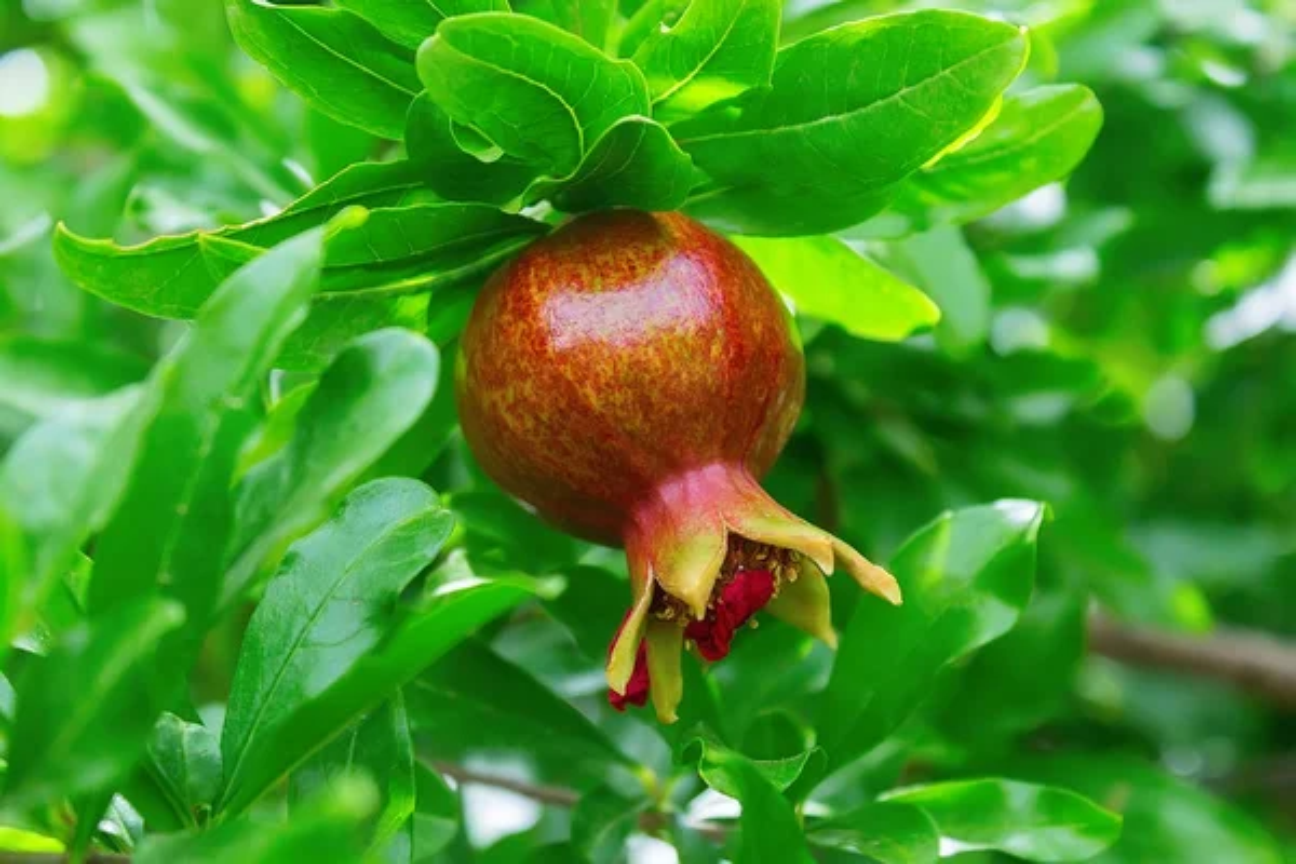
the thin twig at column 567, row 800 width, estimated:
0.003 m
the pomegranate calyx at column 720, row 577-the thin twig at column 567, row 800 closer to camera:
the pomegranate calyx
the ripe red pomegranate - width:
0.046 m
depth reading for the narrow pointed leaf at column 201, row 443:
0.303 m
